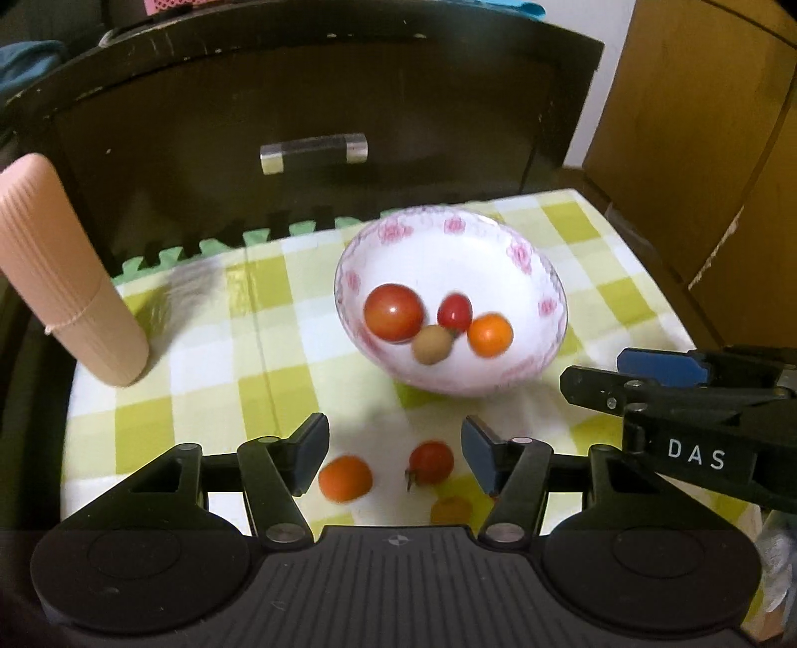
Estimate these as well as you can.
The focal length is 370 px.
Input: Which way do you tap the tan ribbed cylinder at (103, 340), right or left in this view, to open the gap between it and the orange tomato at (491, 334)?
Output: left
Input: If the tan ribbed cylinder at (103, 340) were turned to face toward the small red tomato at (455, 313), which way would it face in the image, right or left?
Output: right
